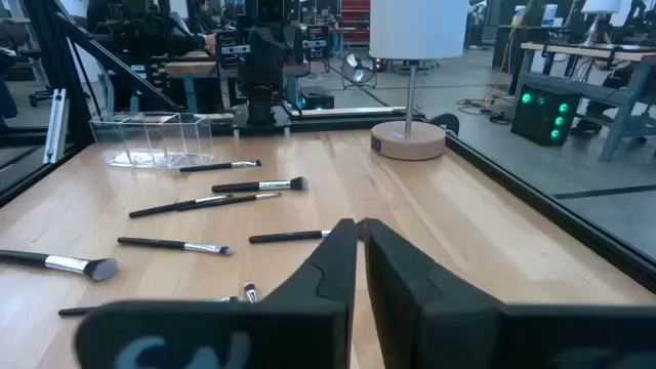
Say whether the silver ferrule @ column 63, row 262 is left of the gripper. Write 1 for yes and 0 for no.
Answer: 1
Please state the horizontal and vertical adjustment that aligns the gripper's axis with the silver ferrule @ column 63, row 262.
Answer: The gripper should go 274 mm to the left and 133 mm down.
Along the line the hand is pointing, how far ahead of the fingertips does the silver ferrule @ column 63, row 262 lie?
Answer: Roughly 188 mm ahead of the tips.
